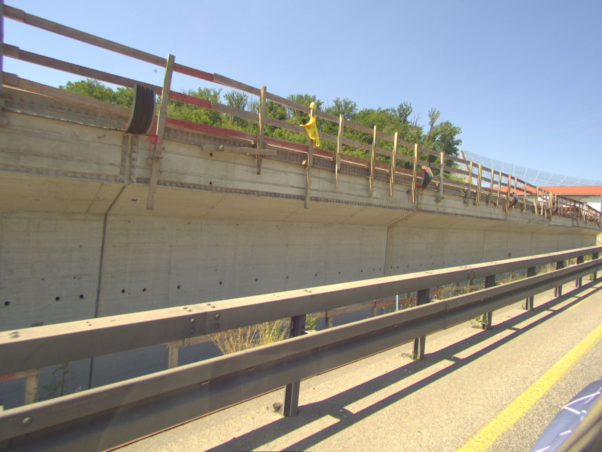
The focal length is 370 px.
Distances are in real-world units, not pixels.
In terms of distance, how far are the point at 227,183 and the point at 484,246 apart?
17.7m

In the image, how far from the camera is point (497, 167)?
1829 centimetres

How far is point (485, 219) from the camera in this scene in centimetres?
1866

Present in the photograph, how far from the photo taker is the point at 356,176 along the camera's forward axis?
1086cm

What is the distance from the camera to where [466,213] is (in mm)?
16538

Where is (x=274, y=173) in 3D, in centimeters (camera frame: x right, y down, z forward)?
(-64, -118, 867)

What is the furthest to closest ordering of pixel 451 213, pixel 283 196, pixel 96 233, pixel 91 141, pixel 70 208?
pixel 451 213, pixel 283 196, pixel 96 233, pixel 70 208, pixel 91 141

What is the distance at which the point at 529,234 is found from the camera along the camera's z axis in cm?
2759

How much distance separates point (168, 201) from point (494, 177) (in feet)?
52.9

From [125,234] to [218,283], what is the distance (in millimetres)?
2499

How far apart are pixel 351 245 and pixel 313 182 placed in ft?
11.9

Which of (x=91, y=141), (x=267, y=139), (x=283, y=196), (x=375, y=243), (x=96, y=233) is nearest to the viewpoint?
(x=91, y=141)

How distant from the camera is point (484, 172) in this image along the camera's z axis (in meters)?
17.1

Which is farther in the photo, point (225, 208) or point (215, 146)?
point (225, 208)

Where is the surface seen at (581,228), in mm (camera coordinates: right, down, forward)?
(29979, 270, 42221)

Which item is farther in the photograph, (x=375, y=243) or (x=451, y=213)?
(x=451, y=213)

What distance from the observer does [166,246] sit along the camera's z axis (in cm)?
793

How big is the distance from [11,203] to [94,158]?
1.53m

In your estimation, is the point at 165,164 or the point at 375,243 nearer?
the point at 165,164

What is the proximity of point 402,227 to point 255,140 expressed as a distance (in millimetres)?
8454

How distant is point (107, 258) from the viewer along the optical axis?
7.06 meters

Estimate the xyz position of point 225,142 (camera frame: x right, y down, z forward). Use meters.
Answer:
(-1.58, -1.69, 7.74)

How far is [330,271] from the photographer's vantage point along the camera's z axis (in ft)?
38.9
